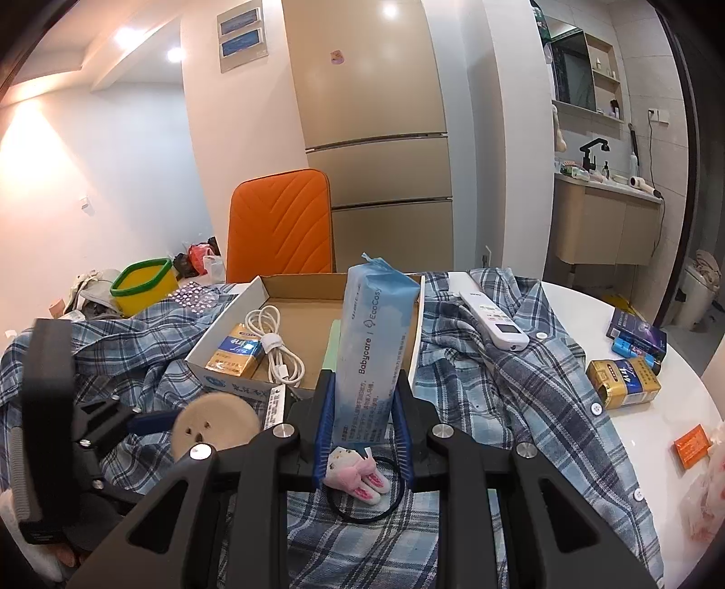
**please estimate depth for the spot at 528,244
Answer in centimetres. Reply in plain English.**
Relative to the camera, the spot at 528,244 sits at a depth of 105.7 cm.

**Check if the spot at 394,539 is closer to camera than the spot at 398,245.**
Yes.

**Judging by depth only, is the spot at 191,229 nearer to the viewer than the spot at 374,347?**
No.

**40 cm — is the spot at 431,254 closer than that to the camera?**
No.

**Tell me how far into the scene the spot at 398,250 sits, measured from the camera. Answer in centimetres. Reply in plain English.**
As far as I can tell, the spot at 398,250 is 107.8 cm from the camera.

**For the log: distance between the spot at 528,244 and the spot at 374,347 in centimetres? Reply in plain English.**
The spot at 528,244 and the spot at 374,347 sit about 123.9 cm from each other.

